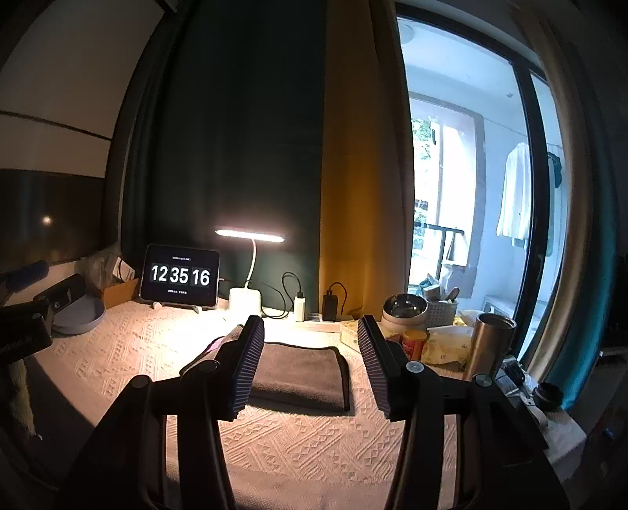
How much more depth does the small orange can at (415,341) have than the metal tumbler at (491,341)?
A) 0.306 meters B) 0.159 meters

B) 0.159 meters

Who's closer to the camera, the towel at (302,378) or point (182,307)?
A) point (182,307) B) the towel at (302,378)

B) the towel at (302,378)

Find which of point (361,116) and point (172,441) lies farther from the camera.
A) point (172,441) B) point (361,116)

B) point (361,116)

I'd like to know the distance between the small orange can at (415,341) and the towel at (302,378).
A) 0.065 meters B) 0.166 meters C) 0.104 meters D) 0.265 meters

D) 0.265 meters

Let me know the depth of the steel bowl at (404,307).
A) 0.428 meters B) 0.605 meters C) 0.855 meters

B) 0.605 meters

Does the power strip at (319,326) sit beyond the 1 meter mark from the camera?
A) Yes B) No

B) No

What depth would a depth sensor at the camera report for point (182,363)?
A) 0.847 meters B) 1.827 meters C) 0.393 meters

C) 0.393 meters

Which one's nearer, point (328,66) or point (416,351)?
A) point (416,351) B) point (328,66)

A) point (416,351)

